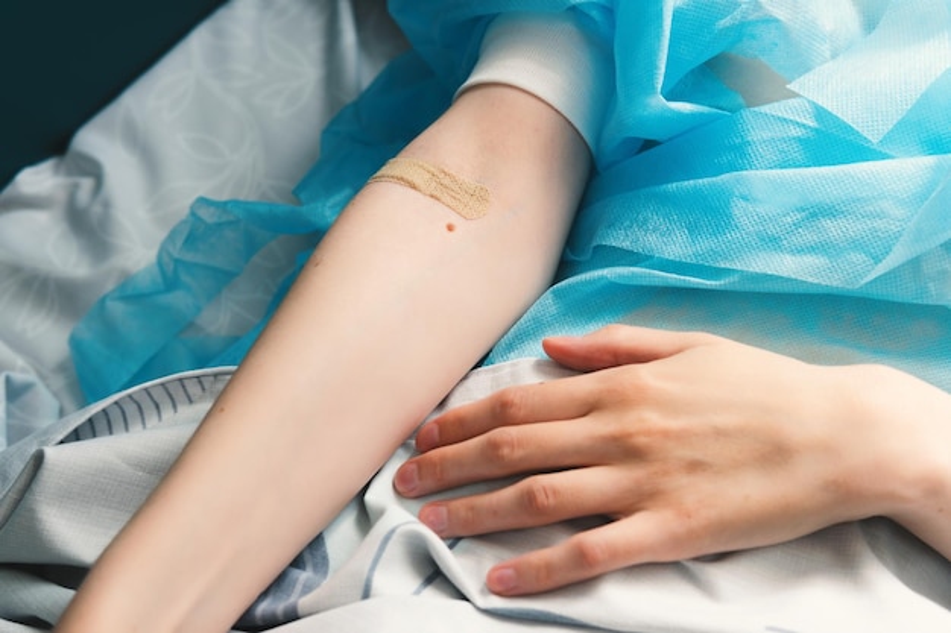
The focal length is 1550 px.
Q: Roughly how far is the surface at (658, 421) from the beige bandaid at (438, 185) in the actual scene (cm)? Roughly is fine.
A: 14
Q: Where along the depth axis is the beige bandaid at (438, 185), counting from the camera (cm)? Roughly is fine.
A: 64
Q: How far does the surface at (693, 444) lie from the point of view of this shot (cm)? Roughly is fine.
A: 58
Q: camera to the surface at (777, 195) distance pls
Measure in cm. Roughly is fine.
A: 62
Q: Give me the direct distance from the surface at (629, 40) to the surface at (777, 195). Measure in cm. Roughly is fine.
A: 9
